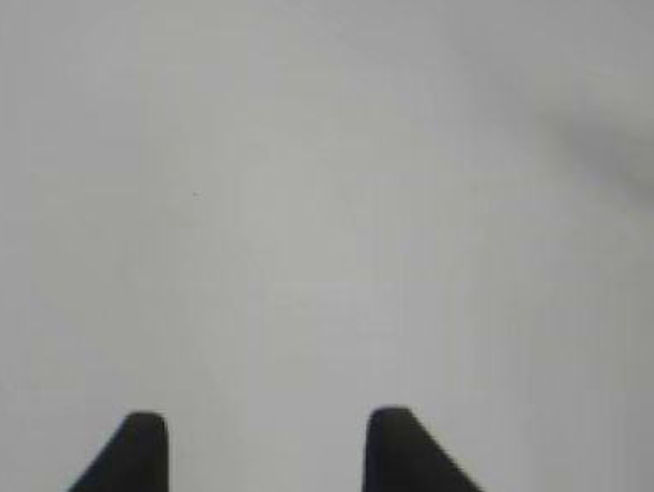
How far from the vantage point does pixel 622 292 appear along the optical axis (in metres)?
0.45

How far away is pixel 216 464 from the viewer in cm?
38.0

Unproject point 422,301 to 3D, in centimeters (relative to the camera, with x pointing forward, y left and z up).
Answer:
(44.1, -4.9, -2.9)

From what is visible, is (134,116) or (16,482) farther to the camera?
(134,116)

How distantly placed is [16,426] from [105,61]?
27.5cm

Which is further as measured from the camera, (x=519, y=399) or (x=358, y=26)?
(x=358, y=26)

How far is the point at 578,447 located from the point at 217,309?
0.601 ft

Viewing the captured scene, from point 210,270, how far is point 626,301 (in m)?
0.21

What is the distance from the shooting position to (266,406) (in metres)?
0.40

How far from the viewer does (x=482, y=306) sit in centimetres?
44.0

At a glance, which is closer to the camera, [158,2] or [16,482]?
[16,482]

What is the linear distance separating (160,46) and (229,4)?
0.222 ft

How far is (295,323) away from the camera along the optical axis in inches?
16.92

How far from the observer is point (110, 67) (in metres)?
0.56

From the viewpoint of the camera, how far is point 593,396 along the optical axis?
409mm

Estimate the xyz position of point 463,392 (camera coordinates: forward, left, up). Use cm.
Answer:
(40.8, -6.4, -7.0)

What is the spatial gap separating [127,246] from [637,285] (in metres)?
0.27

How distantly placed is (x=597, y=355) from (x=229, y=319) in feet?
0.60

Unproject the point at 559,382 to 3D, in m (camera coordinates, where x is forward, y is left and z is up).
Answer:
(0.414, -0.110, -0.065)

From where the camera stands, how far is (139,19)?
1.944 feet

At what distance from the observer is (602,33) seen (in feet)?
1.94
